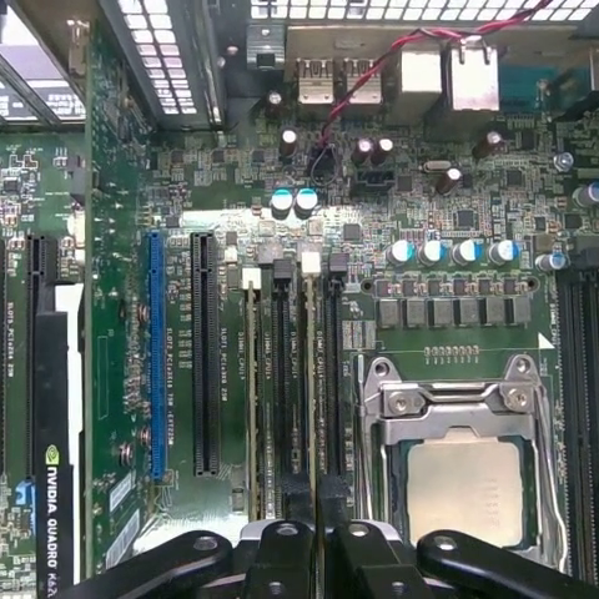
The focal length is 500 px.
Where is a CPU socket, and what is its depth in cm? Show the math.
Location: (464, 479)
Edges: (362, 462), (554, 462)
Size in pixels = 554 - 362 = 192 px
Real size ≈ 7.4 cm
Distance = focal length × real size / size in pixels = 500 × 7.4 / 192 = 19.3 cm
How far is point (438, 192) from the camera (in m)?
0.197
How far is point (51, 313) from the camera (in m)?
0.121
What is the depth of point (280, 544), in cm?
10.8
